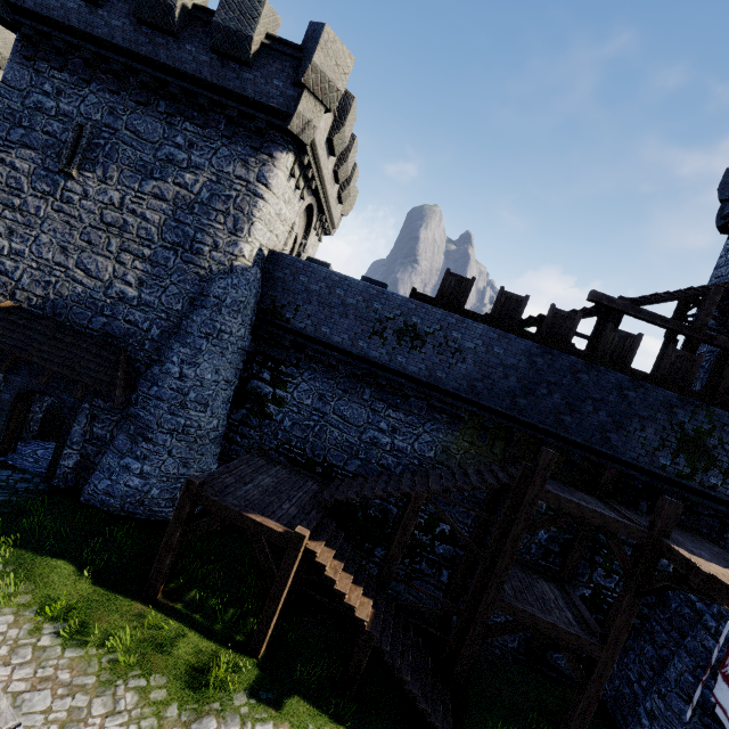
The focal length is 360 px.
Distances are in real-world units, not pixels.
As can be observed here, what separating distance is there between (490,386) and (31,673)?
13.0 metres

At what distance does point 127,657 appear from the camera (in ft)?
25.3

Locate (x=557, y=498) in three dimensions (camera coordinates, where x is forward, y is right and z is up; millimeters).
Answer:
(9266, 4908, -3402)

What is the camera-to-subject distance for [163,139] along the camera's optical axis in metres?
12.2

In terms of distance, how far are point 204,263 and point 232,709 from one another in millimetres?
11873

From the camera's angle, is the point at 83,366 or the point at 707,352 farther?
the point at 707,352

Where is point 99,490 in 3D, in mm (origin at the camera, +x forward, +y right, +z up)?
(11656, -8469, -4025)

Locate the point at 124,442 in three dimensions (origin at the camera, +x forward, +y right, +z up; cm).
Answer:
(1223, -804, -262)

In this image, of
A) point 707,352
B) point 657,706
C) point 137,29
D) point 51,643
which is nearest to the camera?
point 51,643

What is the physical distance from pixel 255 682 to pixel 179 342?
9.62 metres

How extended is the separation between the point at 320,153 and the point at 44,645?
16.1m

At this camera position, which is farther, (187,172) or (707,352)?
(707,352)

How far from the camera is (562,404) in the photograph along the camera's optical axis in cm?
1216

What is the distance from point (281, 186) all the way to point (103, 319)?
7695 mm

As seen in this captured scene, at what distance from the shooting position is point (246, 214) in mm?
12352

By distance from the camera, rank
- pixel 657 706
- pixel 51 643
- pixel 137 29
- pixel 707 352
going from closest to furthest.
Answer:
pixel 51 643 → pixel 657 706 → pixel 137 29 → pixel 707 352

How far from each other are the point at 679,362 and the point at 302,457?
543 inches

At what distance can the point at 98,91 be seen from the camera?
39.9 feet

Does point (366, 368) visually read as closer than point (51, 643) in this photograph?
No

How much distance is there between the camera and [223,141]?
12250mm

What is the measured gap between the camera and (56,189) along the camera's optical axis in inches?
485

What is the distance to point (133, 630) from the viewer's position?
324 inches

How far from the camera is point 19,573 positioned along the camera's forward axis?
28.3 ft
